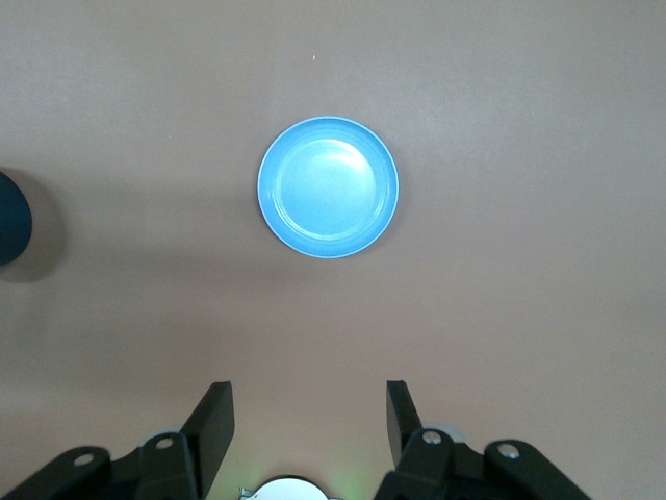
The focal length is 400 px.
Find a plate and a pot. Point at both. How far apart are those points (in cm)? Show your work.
Plate: pixel (328, 188), depth ~ 57.8 cm
Pot: pixel (14, 217), depth ~ 56.1 cm
Gap across the image ~ 44.4 cm
Depth gap = 57.8 - 56.1 = 1.7 cm
Straight-line distance = sqrt(gap across the image**2 + depth gap**2) = sqrt(44.4**2 + 1.7**2) = 44.4 cm
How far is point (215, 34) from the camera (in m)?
0.540
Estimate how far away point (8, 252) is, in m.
0.569
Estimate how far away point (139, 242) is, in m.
0.606
